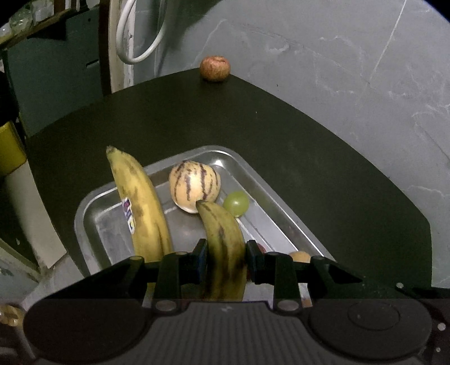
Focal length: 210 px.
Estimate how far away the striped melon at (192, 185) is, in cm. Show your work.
Physical size ≈ 4.7 cm
Endpoints: (172, 199), (214, 170)
Size in the image = √((214 - 172)² + (199 - 170)²) = 51 px
Depth = focal length · physical size / size in the image = 210 · 4.7 / 51 = 19.4 cm
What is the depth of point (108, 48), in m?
0.46
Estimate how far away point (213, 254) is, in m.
0.14
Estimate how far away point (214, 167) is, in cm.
25.9
